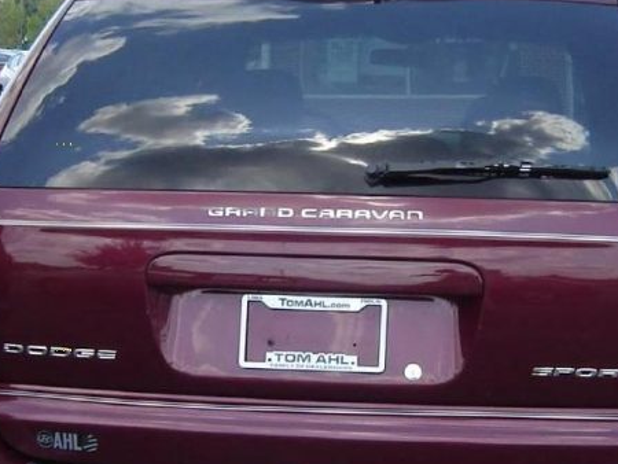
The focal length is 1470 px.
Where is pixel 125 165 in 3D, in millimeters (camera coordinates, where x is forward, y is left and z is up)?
(3587, 445, 161)

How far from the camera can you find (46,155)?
365 cm

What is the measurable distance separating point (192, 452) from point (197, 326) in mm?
300

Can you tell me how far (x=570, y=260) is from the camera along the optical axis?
3388 millimetres

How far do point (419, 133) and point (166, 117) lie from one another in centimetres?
63

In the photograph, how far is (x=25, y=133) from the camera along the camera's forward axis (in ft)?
12.1

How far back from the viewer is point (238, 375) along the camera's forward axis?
347cm

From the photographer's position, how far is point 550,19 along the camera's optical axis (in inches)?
145

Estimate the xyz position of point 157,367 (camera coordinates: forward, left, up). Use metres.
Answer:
(3.50, 0.36, -0.32)

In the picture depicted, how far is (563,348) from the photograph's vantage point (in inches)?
134

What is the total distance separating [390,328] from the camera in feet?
11.3

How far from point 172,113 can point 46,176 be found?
35cm

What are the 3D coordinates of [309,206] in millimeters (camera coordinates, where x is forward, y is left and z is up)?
(3455, -2, 59)

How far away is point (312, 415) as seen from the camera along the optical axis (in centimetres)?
345

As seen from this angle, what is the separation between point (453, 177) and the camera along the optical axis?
346cm

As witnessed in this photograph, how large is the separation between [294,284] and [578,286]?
2.16ft

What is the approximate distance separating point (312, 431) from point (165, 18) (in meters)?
1.14

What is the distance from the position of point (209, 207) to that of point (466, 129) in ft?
2.10
